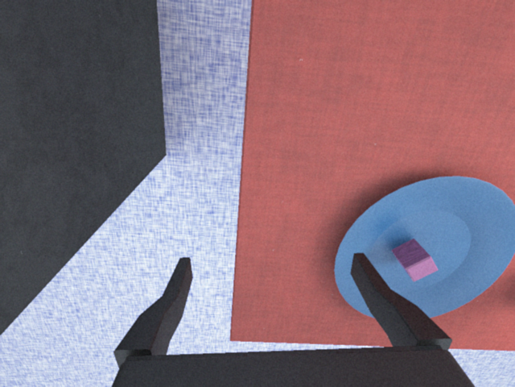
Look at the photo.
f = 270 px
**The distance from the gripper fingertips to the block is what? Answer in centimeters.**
19 centimeters

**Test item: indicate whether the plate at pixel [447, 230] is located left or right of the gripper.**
right

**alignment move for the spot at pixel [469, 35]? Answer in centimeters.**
16 centimeters right; 13 centimeters up

